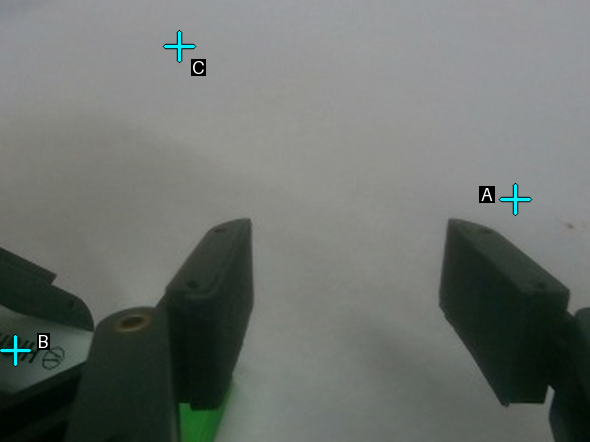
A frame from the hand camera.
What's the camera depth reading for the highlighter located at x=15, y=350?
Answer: approx. 135 mm
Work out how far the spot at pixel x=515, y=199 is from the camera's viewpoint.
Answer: approx. 158 mm
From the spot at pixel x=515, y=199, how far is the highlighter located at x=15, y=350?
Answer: approx. 190 mm
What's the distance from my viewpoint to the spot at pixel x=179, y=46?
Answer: approx. 261 mm
